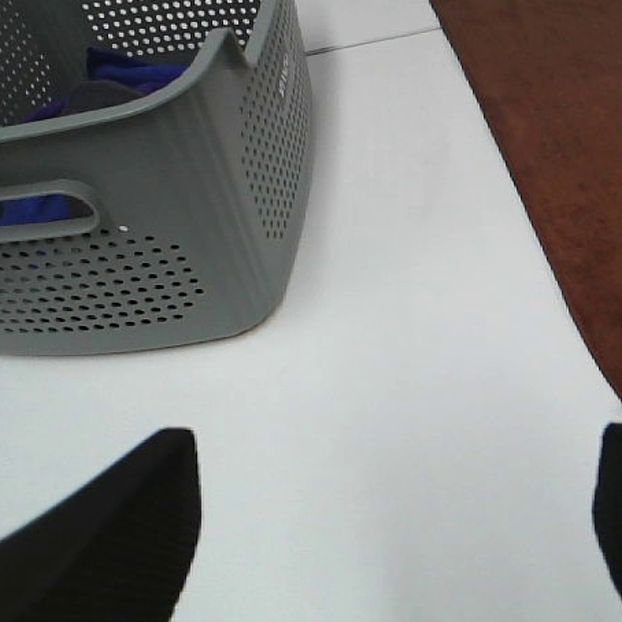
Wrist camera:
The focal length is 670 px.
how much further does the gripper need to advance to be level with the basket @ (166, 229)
26.6 cm
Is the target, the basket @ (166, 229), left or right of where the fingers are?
Left
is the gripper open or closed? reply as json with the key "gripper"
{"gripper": "open"}
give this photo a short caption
grey laundry basket on a white surface
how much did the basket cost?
can't tell from the photo
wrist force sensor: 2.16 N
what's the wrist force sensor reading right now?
2.16 N
